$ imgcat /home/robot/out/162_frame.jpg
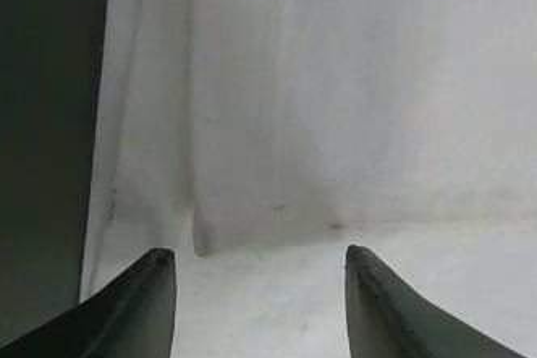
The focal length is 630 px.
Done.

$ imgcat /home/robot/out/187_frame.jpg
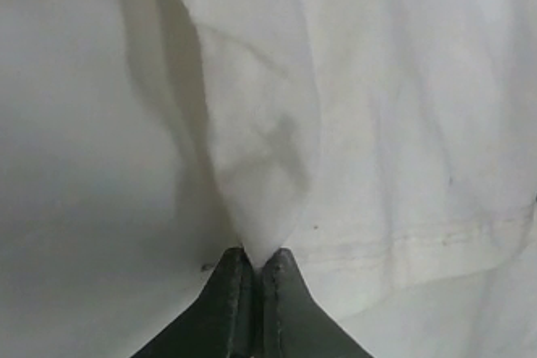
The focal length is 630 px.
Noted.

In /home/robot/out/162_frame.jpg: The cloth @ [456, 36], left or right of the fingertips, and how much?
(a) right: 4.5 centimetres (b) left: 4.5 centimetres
a
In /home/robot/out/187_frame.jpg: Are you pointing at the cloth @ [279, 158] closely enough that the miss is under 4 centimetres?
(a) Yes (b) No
a
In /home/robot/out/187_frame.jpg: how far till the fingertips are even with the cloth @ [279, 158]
1.8 centimetres.
